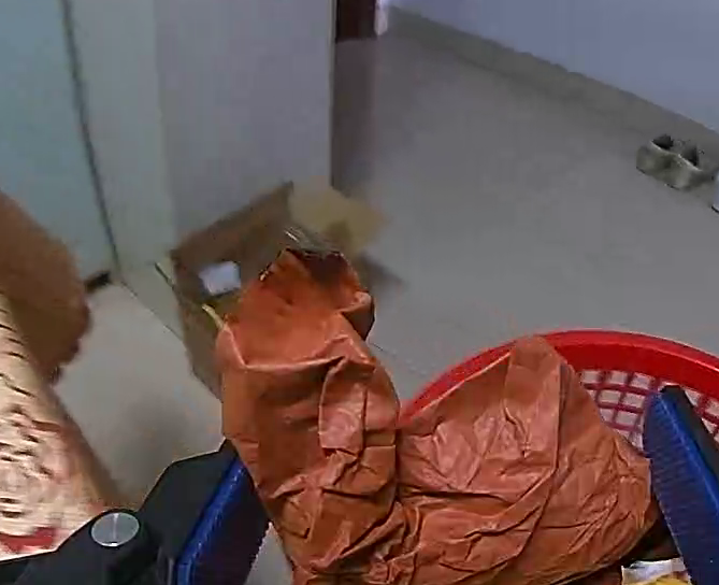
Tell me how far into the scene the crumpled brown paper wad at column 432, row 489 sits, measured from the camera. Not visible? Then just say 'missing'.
0.09 meters

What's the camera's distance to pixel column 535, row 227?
1.44 meters

